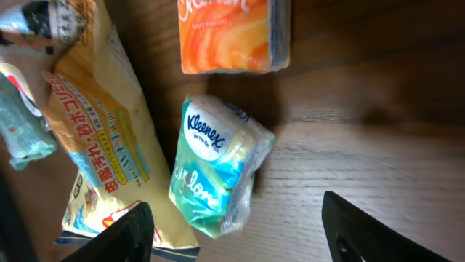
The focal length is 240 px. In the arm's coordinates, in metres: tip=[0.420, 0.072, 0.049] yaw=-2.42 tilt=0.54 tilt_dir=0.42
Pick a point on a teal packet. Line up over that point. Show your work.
Teal packet: at (225, 142)
Spot straight below the gripper: (278, 164)
Gap right in the picture ≈ -0.015 m
Gap up in the picture ≈ 0.022 m
Picture right, in the arm's axes = (cos(yaw), sin(yaw)) = (cos(-2.42), sin(-2.42)) = (-0.751, -0.661)
Picture up, in the arm's axes = (-sin(yaw), cos(yaw)) = (0.661, -0.751)
Move = gap right · picture right + gap up · picture up = -0.015 · (-0.751, -0.661) + 0.022 · (0.661, -0.751) = (0.026, -0.007) m
Target = tip + move = (0.420, 0.072) + (0.026, -0.007) = (0.446, 0.065) m
Length of the move = √(0.026² + (-0.007)²) = 0.027 m
Already lined up (within 0.02 m)? 0.027 ≥ 0.02, so no
